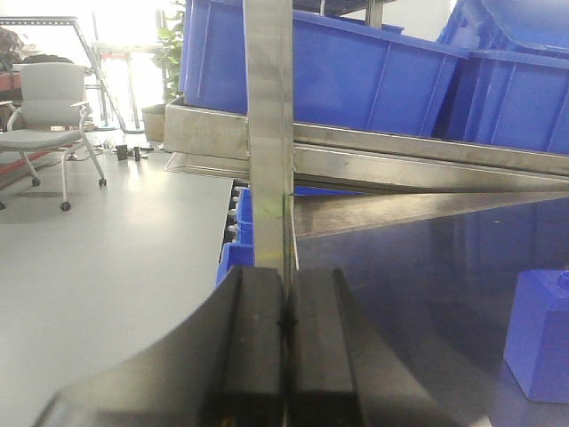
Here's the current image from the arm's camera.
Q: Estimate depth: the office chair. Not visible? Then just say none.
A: 267.3 centimeters
